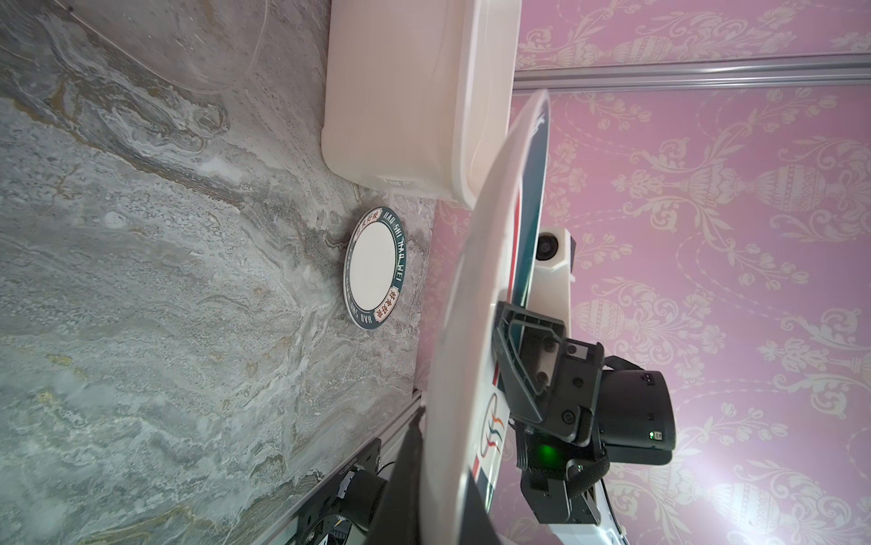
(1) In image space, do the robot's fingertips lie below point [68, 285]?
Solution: Yes.
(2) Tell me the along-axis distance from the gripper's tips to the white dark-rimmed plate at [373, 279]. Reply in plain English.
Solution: The white dark-rimmed plate at [373, 279] lies ahead of the gripper tips, along the gripper axis, by 37.5 centimeters.
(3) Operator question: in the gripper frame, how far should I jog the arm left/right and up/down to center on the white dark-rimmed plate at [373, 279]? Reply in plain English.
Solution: The sideways and vertical offset from the gripper's axis to the white dark-rimmed plate at [373, 279] is 8.9 centimeters left and 15.0 centimeters down.
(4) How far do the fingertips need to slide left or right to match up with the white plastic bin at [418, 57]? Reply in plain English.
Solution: The lateral offset of the white plastic bin from the gripper fingertips is 0.8 centimeters left.
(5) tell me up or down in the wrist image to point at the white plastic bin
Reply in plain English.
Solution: In my own camera frame, to point at the white plastic bin I have to go up.
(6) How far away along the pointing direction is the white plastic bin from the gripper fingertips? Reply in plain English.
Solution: Looking down the gripper's axis, the fingertips are behind the white plastic bin by 29.3 centimeters.
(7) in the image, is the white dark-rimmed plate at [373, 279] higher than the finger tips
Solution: Yes.
